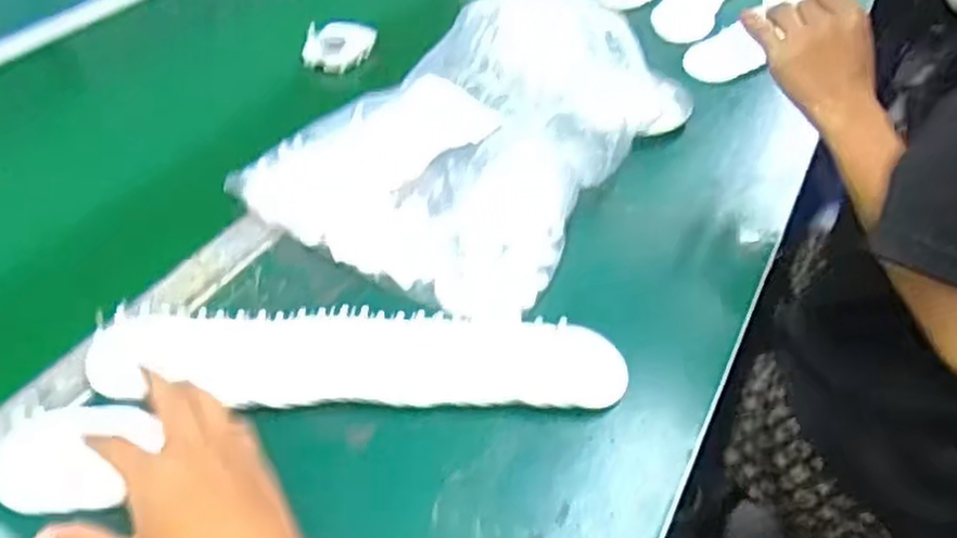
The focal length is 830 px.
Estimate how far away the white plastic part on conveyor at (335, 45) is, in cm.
87.9
